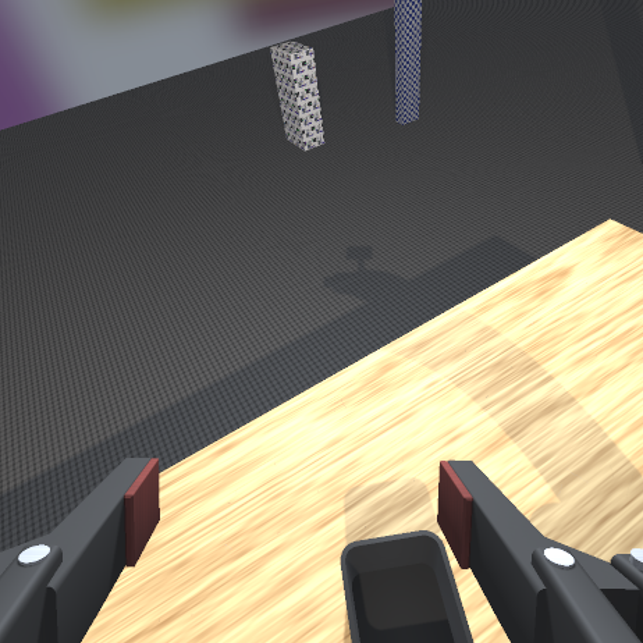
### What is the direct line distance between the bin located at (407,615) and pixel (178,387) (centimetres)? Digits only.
118.1

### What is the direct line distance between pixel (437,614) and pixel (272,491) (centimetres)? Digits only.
18.4

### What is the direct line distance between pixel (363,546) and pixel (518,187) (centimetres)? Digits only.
197.2

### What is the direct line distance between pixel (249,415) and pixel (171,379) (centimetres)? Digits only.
31.8

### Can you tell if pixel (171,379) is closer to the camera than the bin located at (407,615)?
no

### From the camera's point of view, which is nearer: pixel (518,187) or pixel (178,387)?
pixel (178,387)

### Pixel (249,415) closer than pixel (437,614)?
no

